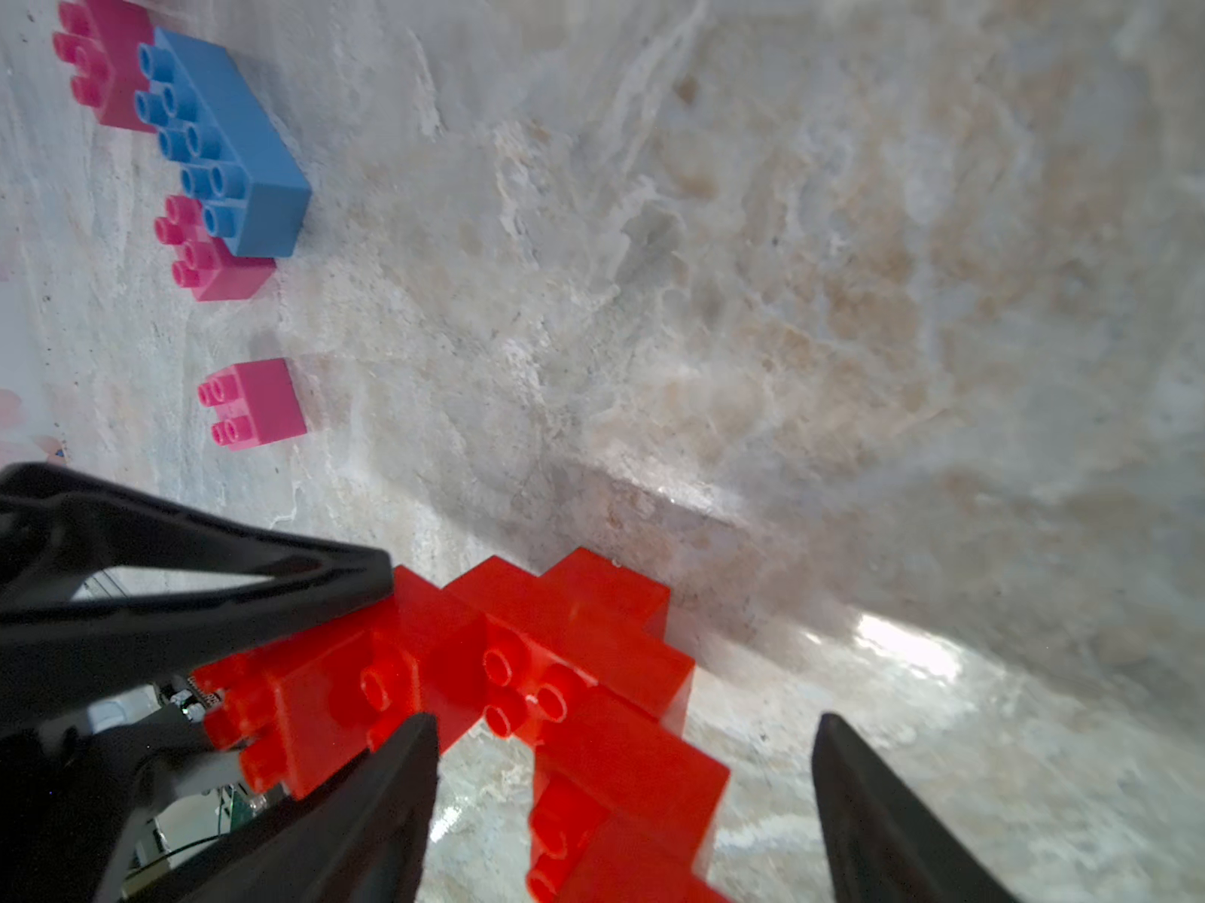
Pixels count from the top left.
- width of the loose pink brick near (254, 402) in scene: 1.3 inches
- the longer blue brick near (224, 148) distance to camera: 6.5 inches
